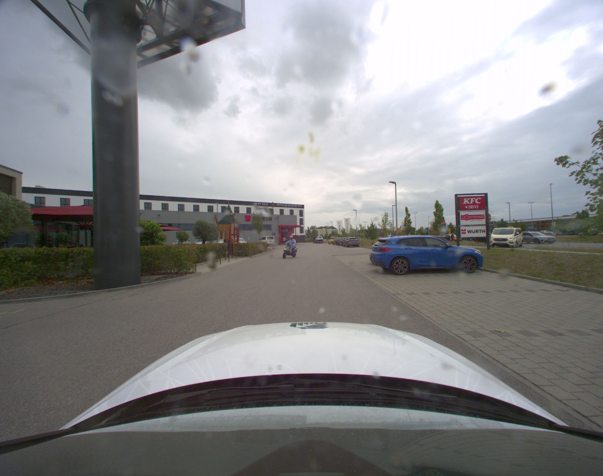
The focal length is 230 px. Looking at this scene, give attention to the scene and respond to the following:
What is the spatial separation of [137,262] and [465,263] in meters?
12.1

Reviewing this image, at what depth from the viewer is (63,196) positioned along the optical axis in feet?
179

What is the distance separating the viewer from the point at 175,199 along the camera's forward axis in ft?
218

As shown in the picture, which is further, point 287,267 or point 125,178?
point 287,267

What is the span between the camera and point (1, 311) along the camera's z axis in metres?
4.79

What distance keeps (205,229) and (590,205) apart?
19.3 m

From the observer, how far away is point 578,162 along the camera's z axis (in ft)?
28.9

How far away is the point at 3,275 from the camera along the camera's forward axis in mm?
6668

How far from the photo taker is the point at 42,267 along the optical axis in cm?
789

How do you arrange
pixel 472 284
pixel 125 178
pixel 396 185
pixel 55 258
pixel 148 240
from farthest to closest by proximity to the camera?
pixel 396 185 > pixel 148 240 > pixel 55 258 > pixel 125 178 > pixel 472 284

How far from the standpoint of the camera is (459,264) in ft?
29.2

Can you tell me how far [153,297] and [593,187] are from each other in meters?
14.7

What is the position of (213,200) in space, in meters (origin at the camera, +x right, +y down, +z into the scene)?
(-29.17, -11.40, 71.65)

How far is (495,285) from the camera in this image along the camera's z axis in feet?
21.8

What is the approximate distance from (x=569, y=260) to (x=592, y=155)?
20.7 ft

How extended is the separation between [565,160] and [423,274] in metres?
7.18

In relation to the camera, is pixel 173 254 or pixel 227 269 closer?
pixel 173 254

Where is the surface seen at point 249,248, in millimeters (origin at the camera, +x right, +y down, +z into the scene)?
(-4511, 964, 18104)

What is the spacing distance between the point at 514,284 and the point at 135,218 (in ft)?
40.1

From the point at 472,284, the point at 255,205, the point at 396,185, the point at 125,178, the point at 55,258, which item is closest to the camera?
the point at 472,284

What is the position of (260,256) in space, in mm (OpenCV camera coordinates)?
(-3721, 1622, 18752)

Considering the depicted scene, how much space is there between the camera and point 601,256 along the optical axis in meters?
11.5

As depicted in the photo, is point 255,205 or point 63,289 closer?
point 63,289
